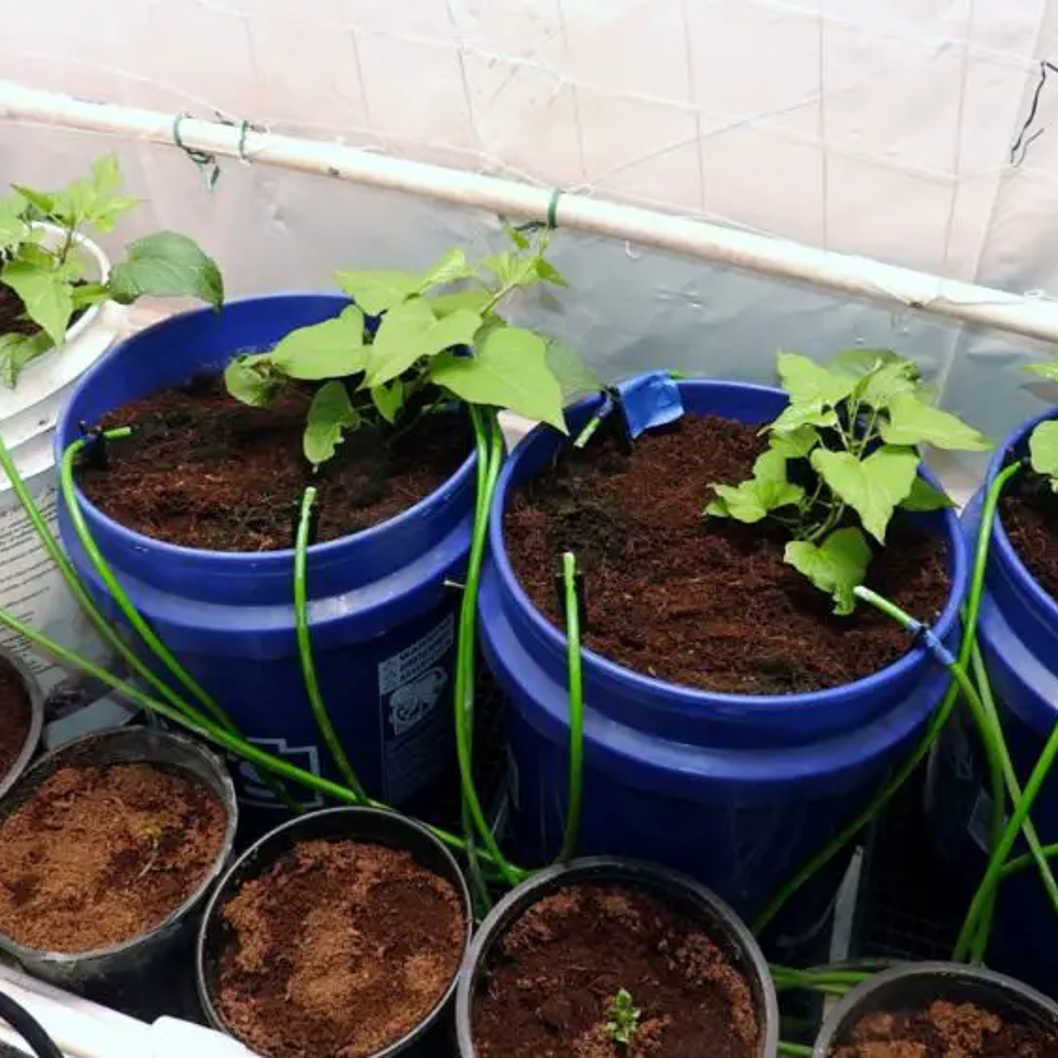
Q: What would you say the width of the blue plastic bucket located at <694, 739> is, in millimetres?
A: I'd put it at 282 millimetres.
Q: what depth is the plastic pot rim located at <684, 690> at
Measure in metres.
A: That's 0.875 metres.
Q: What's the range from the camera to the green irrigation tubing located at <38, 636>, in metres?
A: The camera is 1.068 metres from the green irrigation tubing located at <38, 636>.
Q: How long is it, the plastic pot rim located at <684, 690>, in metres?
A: Around 0.265 metres, longest side.
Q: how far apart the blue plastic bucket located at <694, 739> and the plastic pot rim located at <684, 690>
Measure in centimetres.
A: Around 3.7 centimetres, point to point.
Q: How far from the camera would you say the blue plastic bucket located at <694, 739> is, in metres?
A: 0.895 metres, roughly.
